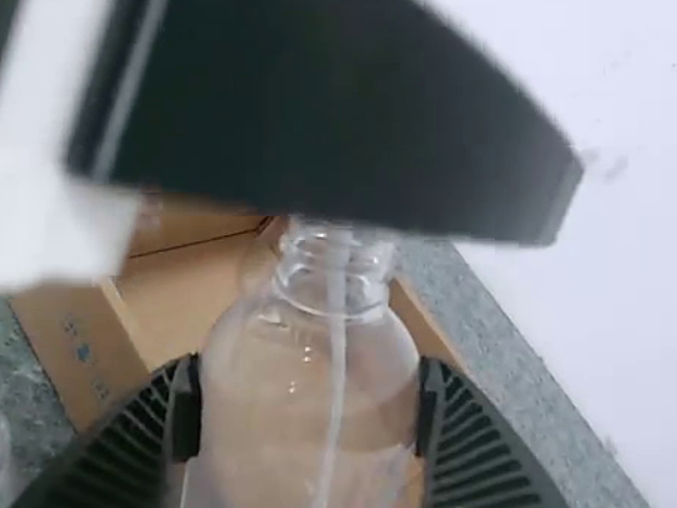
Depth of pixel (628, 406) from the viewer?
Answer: 46.8 cm.
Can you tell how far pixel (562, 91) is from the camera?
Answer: 45.5 cm.
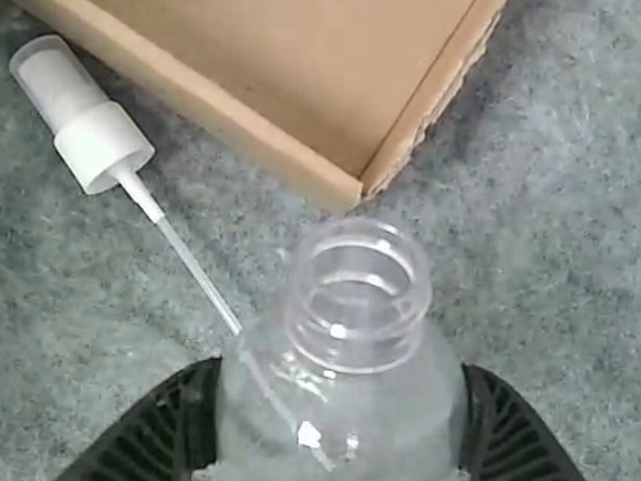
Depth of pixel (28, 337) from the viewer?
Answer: 20.8 cm.
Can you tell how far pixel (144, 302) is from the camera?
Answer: 21.0 cm.
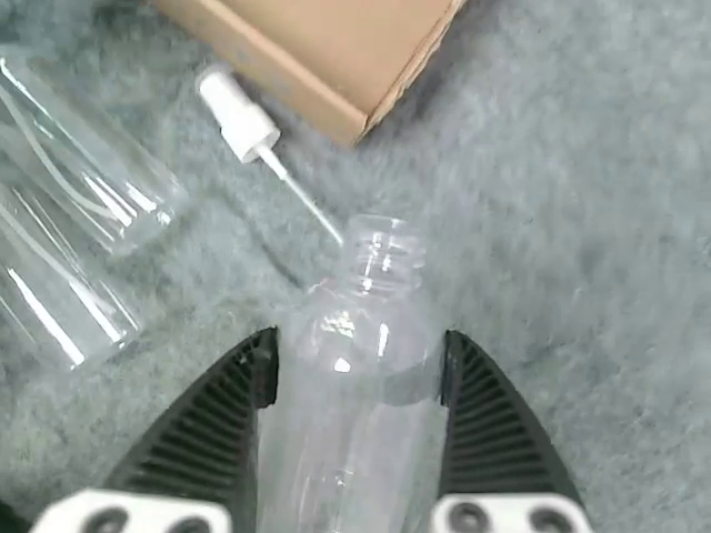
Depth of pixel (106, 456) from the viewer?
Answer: 23.7 cm.
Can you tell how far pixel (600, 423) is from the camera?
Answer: 27.6 cm.
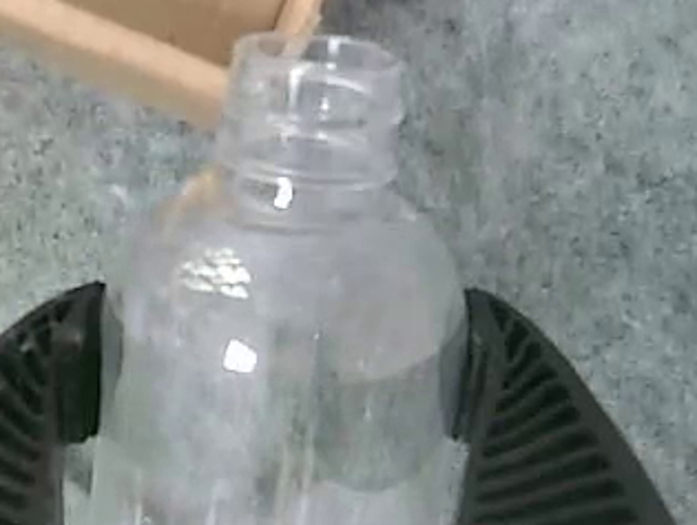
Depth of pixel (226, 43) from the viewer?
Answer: 17.9 cm.
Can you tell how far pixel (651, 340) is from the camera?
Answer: 19.1 cm.
